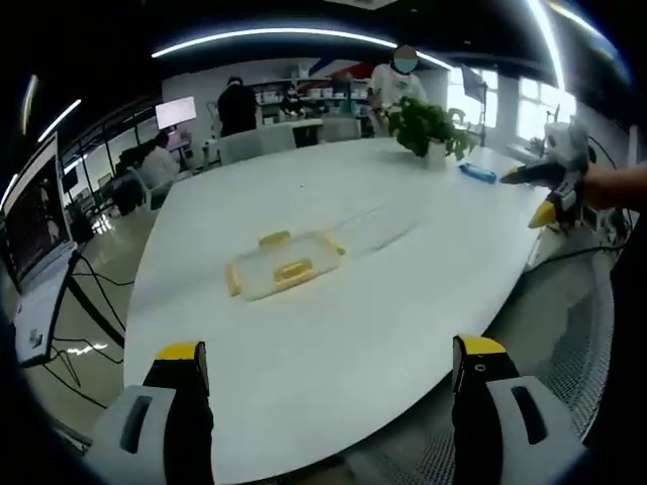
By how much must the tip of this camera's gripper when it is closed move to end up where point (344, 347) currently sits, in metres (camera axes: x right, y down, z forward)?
(0.020, 0.076, 0.113)

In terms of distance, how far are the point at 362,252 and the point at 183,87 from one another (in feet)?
17.176

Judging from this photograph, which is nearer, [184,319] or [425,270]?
[184,319]

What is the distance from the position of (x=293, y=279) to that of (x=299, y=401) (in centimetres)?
17.8

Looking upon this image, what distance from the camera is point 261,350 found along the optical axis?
0.769 feet

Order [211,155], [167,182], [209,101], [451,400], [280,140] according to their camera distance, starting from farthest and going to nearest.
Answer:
[209,101] → [211,155] → [167,182] → [280,140] → [451,400]

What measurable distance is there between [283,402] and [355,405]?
77 mm

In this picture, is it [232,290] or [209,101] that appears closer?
[232,290]

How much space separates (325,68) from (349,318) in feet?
20.218

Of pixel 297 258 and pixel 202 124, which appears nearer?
pixel 297 258

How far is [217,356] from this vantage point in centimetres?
22.2

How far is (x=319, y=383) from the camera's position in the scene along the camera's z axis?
0.657 ft

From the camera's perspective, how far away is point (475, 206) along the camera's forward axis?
51.1cm

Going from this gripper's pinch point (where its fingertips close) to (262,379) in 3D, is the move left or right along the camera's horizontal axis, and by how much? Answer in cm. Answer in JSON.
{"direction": "left", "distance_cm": 7.5}

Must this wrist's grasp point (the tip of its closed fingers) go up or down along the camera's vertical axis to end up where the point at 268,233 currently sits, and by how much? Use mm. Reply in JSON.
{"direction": "up", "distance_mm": 68}

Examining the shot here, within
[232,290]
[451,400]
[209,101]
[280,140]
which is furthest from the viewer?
[209,101]

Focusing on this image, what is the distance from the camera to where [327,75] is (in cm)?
436.8

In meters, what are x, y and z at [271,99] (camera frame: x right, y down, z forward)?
(-1.378, -3.374, 4.123)

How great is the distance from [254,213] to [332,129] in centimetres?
242.4

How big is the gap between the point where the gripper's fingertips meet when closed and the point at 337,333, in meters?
0.144

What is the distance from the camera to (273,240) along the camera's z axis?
0.381 meters

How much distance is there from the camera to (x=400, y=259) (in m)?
0.357

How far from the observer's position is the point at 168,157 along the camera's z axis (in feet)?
5.497

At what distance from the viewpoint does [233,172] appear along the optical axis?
874 millimetres

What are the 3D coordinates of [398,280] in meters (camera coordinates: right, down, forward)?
(0.108, 0.059, 0.319)

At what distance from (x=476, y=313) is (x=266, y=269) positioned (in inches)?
13.53

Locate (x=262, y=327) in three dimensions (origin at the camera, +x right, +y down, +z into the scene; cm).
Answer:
(-9.0, 11.5, 26.1)
